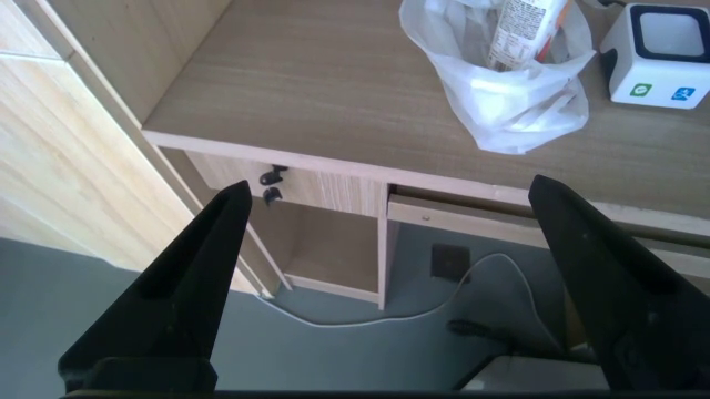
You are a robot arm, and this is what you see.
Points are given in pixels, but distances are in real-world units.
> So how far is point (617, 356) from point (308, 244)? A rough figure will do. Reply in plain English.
Around 87 centimeters, point to point.
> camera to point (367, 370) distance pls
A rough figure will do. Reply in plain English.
It's about 88 centimeters away.
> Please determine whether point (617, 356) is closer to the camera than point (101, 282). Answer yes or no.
yes
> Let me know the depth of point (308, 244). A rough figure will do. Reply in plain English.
94 centimeters.
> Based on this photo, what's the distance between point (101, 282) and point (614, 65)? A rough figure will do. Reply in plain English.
That's roughly 125 centimeters.
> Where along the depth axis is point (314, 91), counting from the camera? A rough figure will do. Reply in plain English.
It's roughly 45 centimeters from the lens.
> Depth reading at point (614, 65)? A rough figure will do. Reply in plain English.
Close to 42 centimeters.
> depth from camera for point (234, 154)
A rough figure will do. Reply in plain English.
Looks like 42 centimeters.
